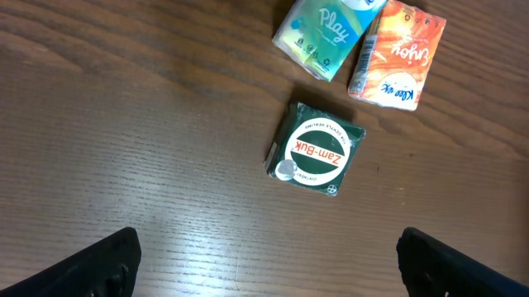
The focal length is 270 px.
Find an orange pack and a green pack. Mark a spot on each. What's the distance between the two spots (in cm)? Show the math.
Orange pack: at (405, 33), depth ≈ 20.0 cm
Green pack: at (318, 139), depth ≈ 20.6 cm
Gap across the image ≈ 10.3 cm
Depth gap = 20.6 - 20.0 = 0.6 cm
Total distance = sqrt(gap across the image^2 + depth gap^2) = sqrt(10.3^2 + 0.6^2) = 10.3 cm
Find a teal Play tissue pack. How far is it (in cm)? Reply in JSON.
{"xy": [326, 24], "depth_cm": 18.1}
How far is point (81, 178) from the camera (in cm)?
19.9
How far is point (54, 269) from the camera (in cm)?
6.6
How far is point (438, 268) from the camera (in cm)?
7.1
